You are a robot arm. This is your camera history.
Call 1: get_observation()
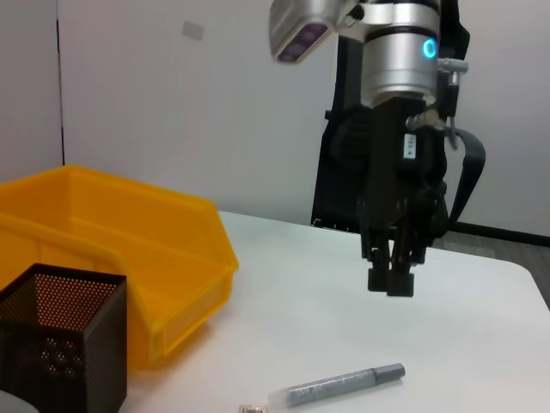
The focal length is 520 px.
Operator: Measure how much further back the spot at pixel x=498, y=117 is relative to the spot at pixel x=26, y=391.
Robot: ~2.136 metres
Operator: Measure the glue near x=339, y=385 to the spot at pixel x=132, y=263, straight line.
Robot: ~0.252 metres
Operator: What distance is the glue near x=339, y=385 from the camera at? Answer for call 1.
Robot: ~0.444 metres
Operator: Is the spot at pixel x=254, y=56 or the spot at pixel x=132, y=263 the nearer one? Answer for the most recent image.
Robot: the spot at pixel x=132, y=263
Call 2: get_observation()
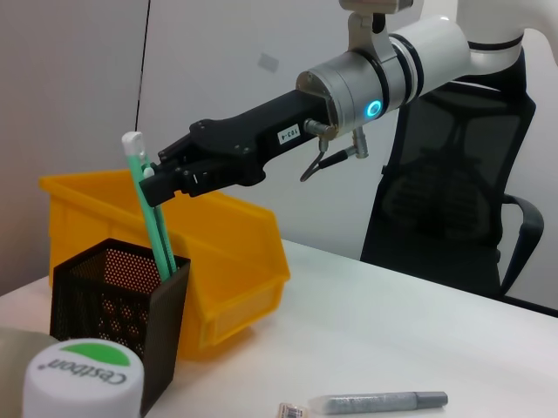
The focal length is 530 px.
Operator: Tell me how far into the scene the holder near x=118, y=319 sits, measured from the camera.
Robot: ~0.355 metres
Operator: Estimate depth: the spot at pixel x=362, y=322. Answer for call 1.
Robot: ~0.555 metres
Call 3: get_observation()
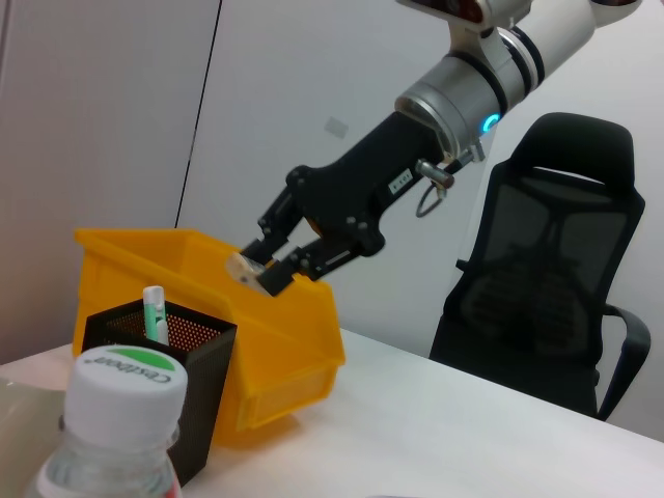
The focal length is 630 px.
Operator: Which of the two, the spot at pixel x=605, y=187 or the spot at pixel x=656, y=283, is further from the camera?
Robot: the spot at pixel x=656, y=283
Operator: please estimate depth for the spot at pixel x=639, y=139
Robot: ~2.255 metres
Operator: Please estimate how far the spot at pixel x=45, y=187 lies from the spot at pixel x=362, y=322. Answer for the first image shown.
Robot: ~0.357 metres
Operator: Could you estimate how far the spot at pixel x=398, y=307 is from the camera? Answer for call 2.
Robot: ~0.662 metres
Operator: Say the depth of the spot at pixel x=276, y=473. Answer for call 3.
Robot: ~0.472 metres
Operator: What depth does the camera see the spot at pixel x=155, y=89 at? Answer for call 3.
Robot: ~0.740 metres
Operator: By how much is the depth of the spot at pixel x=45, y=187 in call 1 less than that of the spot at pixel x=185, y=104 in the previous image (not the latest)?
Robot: 0.295 metres
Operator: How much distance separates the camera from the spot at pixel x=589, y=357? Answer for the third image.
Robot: ~2.035 metres
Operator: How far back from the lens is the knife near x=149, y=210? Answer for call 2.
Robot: ~0.378 metres
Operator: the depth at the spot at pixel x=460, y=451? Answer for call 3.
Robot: ~0.580 metres
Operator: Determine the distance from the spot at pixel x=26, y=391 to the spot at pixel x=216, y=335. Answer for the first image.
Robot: ~0.200 metres
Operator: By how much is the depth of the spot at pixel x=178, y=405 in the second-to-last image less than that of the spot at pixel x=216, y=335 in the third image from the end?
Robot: 0.094 metres
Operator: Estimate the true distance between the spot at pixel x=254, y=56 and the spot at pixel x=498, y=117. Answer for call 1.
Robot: ~2.068 metres
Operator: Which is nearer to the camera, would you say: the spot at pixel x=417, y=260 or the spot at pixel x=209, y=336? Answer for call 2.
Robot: the spot at pixel x=209, y=336
